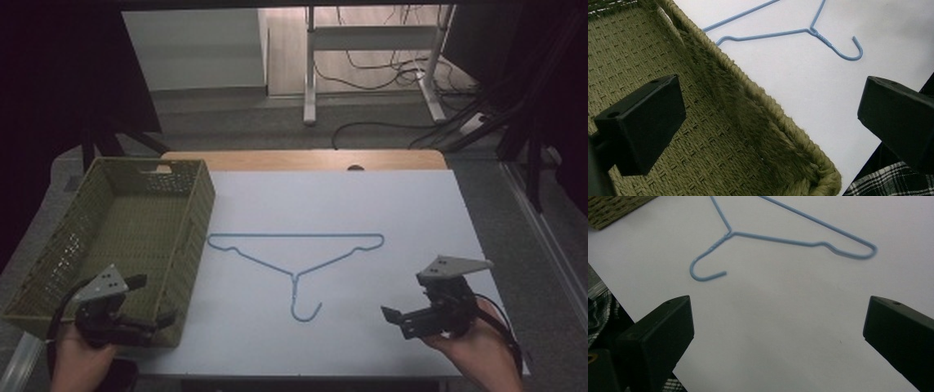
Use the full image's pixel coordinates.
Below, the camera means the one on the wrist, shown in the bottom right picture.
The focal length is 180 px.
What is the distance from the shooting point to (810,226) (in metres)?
0.285

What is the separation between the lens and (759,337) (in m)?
0.211

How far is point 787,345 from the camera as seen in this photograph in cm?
20.3

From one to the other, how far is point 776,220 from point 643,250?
22.9 cm

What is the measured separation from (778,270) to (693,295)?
0.124 metres

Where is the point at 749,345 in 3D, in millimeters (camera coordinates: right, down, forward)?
(-13, 61, 208)

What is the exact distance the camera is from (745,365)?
0.198 m

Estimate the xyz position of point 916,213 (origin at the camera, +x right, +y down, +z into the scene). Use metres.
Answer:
(0.243, -0.125, 0.275)

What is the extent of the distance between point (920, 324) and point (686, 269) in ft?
0.890

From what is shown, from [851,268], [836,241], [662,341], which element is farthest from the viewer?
[836,241]

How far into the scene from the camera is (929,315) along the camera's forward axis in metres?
0.201

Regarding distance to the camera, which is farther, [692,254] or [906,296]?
[692,254]

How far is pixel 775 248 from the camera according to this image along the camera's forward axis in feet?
0.887

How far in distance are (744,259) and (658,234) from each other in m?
0.170

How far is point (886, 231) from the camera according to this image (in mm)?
265

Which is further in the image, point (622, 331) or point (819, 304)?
point (622, 331)

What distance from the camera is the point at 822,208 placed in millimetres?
301
